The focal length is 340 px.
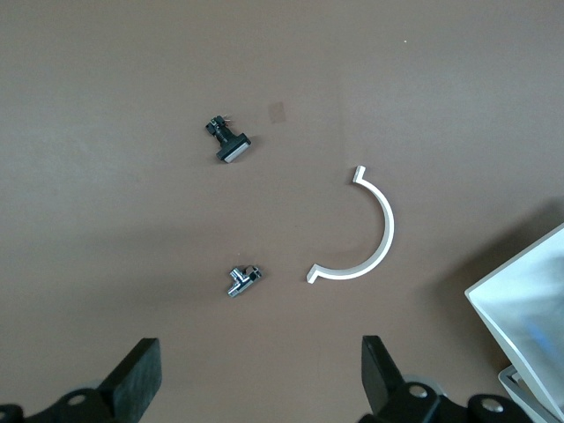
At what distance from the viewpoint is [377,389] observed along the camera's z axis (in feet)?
0.409

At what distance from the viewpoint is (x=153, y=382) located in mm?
141

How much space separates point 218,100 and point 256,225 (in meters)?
0.193

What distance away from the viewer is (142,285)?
539 mm

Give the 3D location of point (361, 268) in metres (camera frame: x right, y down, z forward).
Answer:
(0.119, 0.082, 0.529)

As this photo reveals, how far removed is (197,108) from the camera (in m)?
0.503

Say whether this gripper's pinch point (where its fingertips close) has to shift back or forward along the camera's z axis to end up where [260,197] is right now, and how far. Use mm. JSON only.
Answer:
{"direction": "forward", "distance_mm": 358}

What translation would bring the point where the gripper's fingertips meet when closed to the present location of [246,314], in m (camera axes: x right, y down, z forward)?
(-0.051, 0.096, 0.384)

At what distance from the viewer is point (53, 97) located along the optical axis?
498mm

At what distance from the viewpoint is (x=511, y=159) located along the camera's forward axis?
51.9 centimetres

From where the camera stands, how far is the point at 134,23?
48.5 cm

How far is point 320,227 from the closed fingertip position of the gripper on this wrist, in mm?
374

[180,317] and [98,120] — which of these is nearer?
[98,120]

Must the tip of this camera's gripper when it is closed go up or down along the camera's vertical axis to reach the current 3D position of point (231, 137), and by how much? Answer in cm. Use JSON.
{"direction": "up", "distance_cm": 17.4}

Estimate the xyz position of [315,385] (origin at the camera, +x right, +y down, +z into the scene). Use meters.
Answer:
(0.051, 0.284, 0.567)

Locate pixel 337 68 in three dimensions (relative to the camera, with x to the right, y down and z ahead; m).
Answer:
(0.077, -0.215, 0.497)

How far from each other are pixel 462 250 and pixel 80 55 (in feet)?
2.121

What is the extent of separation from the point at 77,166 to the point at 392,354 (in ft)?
1.900

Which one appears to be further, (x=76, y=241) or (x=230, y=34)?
(x=76, y=241)

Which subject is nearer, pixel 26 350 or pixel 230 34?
pixel 230 34

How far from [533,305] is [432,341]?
15.7cm

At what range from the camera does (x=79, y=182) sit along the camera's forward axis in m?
0.516

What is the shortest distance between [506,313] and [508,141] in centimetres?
25.5

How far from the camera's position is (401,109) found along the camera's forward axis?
0.507 m

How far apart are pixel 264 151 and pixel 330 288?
239 millimetres
